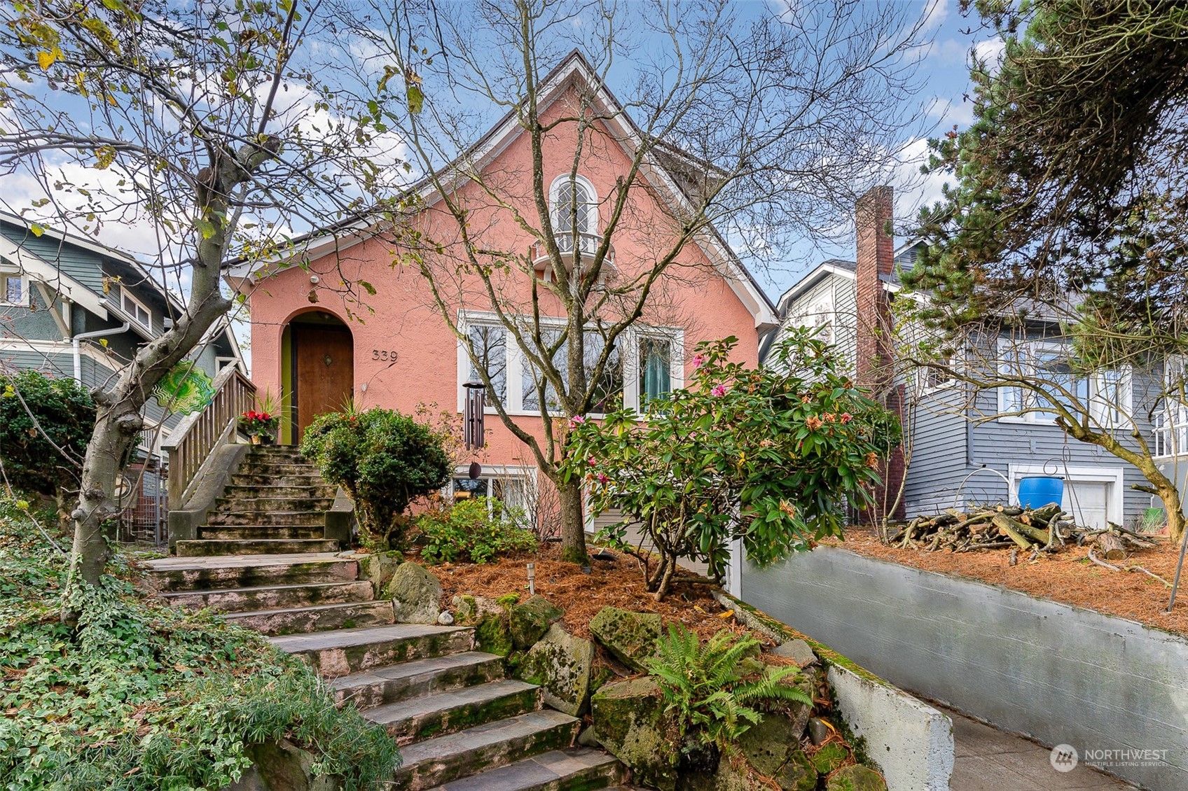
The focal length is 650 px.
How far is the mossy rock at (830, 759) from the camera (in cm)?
399.0
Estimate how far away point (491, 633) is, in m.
4.86
